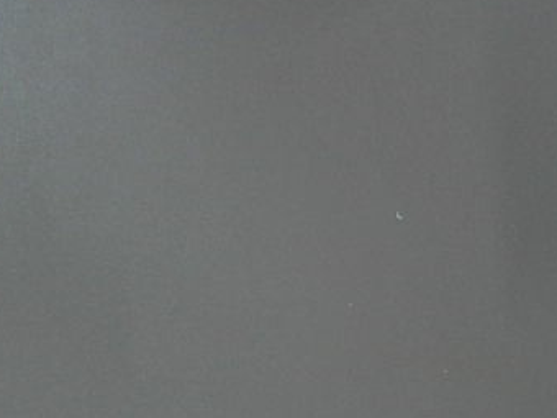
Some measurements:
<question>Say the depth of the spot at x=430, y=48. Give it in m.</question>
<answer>0.330 m.</answer>
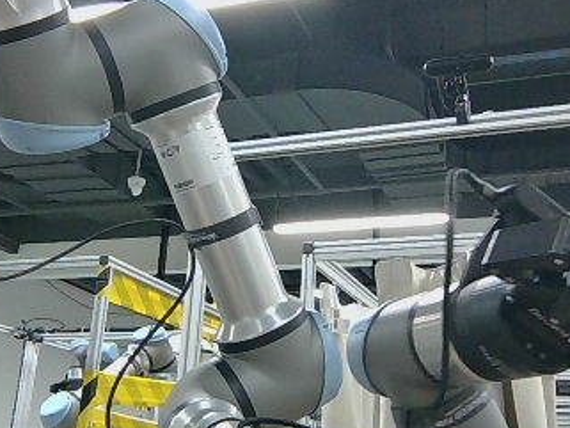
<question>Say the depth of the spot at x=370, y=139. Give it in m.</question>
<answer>1.530 m.</answer>
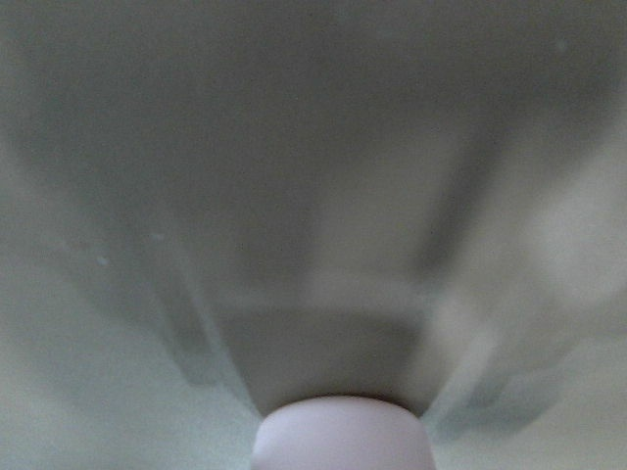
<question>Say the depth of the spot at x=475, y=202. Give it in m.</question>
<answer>0.078 m.</answer>
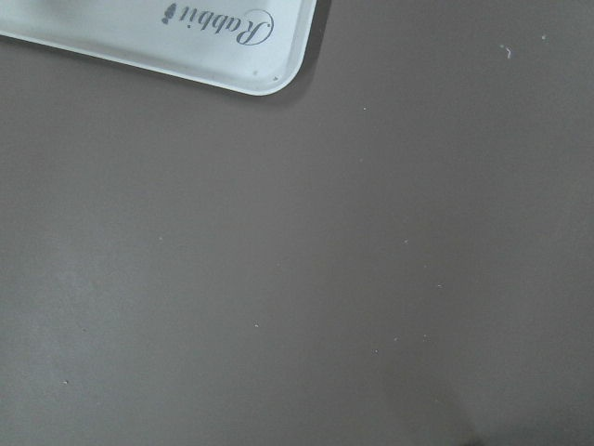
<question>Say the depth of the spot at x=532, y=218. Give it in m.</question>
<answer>0.344 m.</answer>
